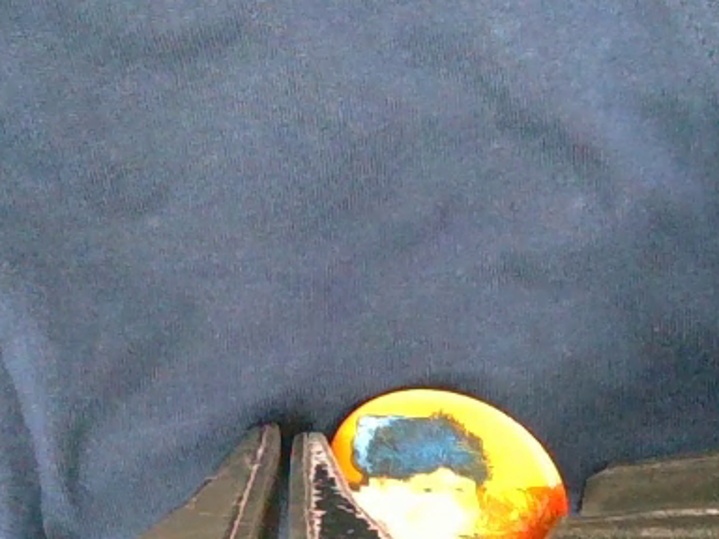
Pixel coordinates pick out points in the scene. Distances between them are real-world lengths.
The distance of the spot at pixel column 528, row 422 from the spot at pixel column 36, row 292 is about 9 cm.
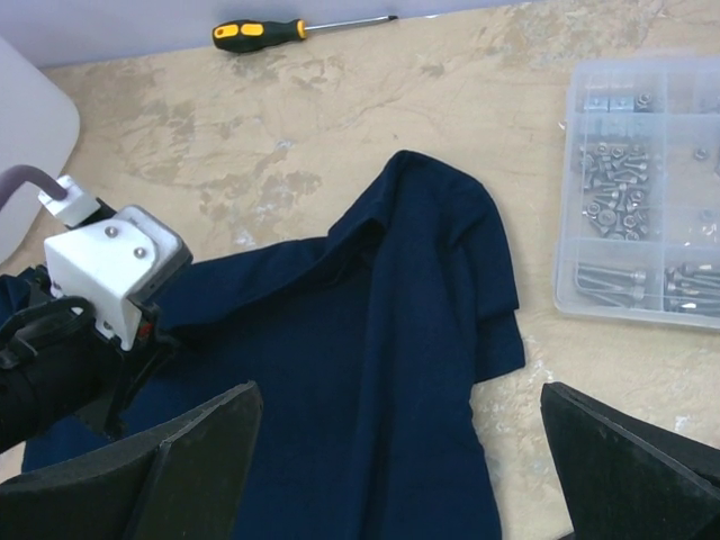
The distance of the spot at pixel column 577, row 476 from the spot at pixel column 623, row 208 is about 30 cm.
